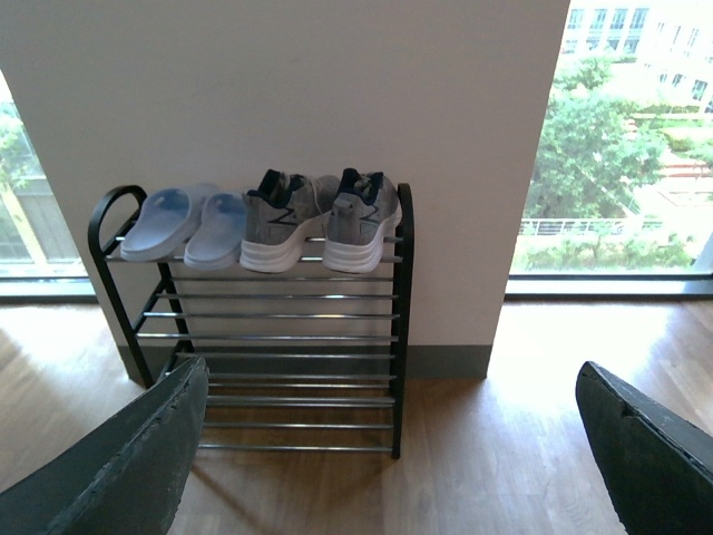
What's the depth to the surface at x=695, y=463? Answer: 0.07 m
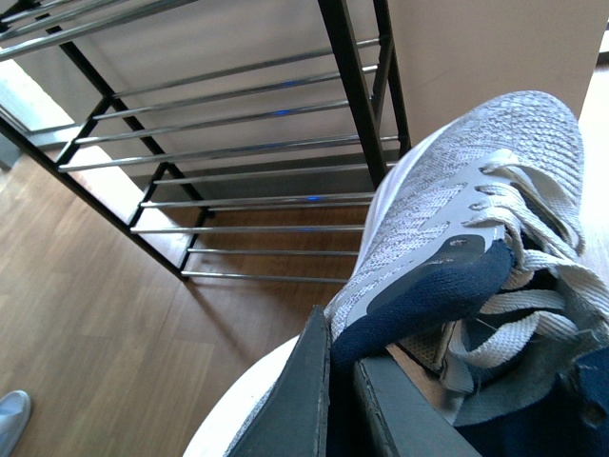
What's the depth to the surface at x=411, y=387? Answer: 0.07 m
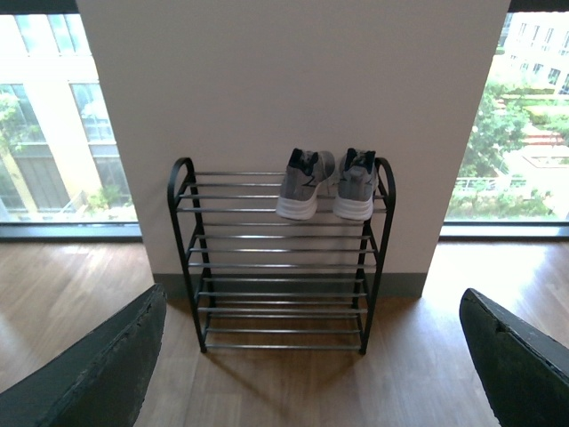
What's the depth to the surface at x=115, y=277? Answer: 1.27 m
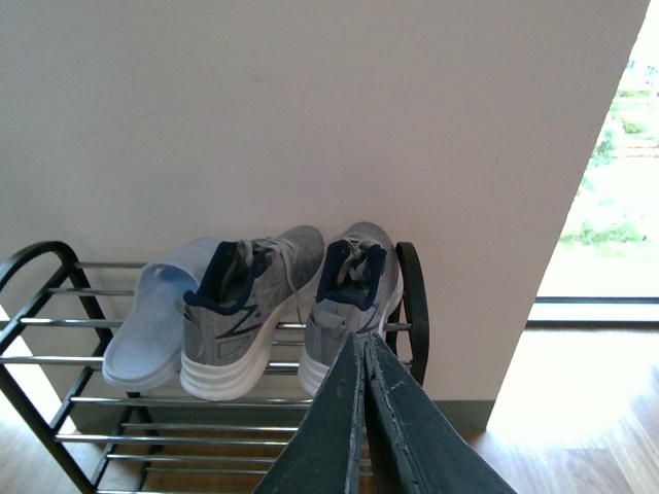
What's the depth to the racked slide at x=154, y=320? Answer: 0.48 m
